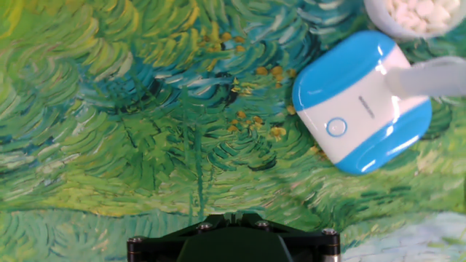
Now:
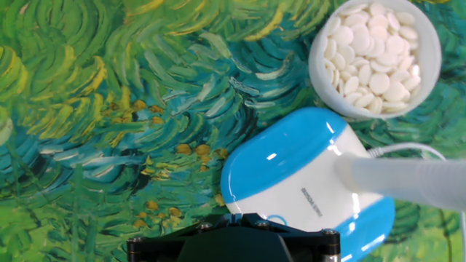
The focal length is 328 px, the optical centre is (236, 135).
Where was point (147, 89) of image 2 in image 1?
[231, 23]
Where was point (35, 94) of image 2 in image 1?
[146, 31]
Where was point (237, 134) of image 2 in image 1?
[303, 56]
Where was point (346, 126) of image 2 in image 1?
[395, 46]
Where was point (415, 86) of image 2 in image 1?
[454, 9]
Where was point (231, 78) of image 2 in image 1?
[299, 9]
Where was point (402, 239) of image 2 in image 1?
[436, 137]
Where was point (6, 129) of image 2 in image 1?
[128, 60]
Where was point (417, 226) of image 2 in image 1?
[449, 126]
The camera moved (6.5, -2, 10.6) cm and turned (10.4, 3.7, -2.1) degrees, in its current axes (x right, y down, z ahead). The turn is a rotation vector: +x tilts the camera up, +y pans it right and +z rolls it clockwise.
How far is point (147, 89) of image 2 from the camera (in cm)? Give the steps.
Match in image 1: (231, 23)
Lens distortion: small
Without the rotation = (231, 23) rotated by (-10.4, -3.7, 2.1) degrees = (213, 86)
Disparity in x = 213 − 147 = 66 px
Pixels from centre = 213 − 236 = -23 px
Depth = (focal length × move right − pixels from centre × move ahead) / disparity = (328 × 6.5 − (-23) × 10.6) / 66 = (2132 − (-243.8)) / 66 = 2375.8 / 66 = 36.0 cm
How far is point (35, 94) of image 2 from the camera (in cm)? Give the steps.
Match in image 1: (146, 31)
Lens distortion: small
Without the rotation = (146, 31) rotated by (-10.4, -3.7, 2.1) degrees = (130, 89)
Disparity in x = 130 − 35 = 95 px
Pixels from centre = 130 − 236 = -106 px
Depth = (focal length × move right − pixels from centre × move ahead) / disparity = (328 × 6.5 − (-106) × 10.6) / 95 = (2132 − (-1123.6)) / 95 = 3255.6 / 95 = 34.3 cm
